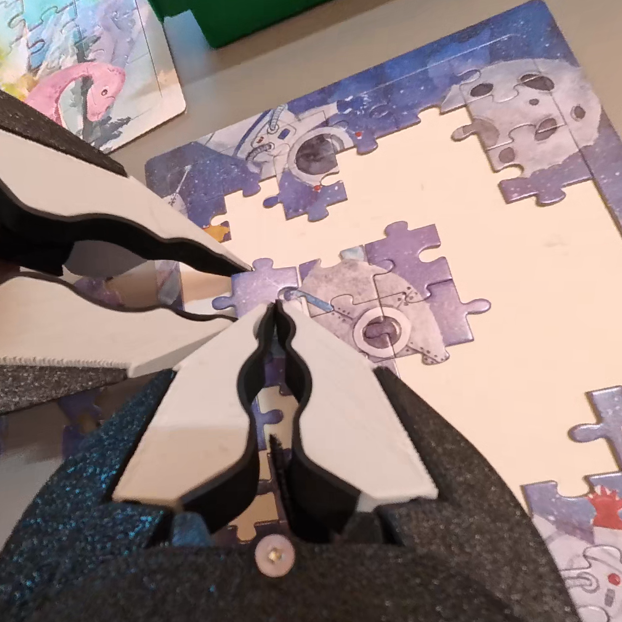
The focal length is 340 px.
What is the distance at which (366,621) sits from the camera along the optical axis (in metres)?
0.04

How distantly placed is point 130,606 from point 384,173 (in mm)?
180

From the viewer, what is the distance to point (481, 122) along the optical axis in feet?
0.56

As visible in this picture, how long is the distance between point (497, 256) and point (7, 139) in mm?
178

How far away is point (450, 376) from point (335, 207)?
0.312 ft

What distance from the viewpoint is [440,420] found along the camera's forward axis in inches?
3.18

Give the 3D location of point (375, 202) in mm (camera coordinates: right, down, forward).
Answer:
(29, -51, 171)

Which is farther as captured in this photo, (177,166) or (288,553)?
(177,166)

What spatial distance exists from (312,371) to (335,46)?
0.639ft

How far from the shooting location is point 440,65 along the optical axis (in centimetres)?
18.4

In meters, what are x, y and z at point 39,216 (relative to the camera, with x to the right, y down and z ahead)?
(-0.081, -0.028, 0.096)

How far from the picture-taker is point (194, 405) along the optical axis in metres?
0.08

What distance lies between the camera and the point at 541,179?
0.16 meters

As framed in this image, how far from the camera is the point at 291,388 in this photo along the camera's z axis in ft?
0.36

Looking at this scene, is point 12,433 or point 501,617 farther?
point 12,433

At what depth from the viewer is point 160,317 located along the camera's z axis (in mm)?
113

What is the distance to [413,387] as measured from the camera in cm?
14.3

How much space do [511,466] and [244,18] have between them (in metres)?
0.26

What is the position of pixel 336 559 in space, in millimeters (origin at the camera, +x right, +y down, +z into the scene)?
(4, 38, 49)

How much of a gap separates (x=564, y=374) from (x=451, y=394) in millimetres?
39
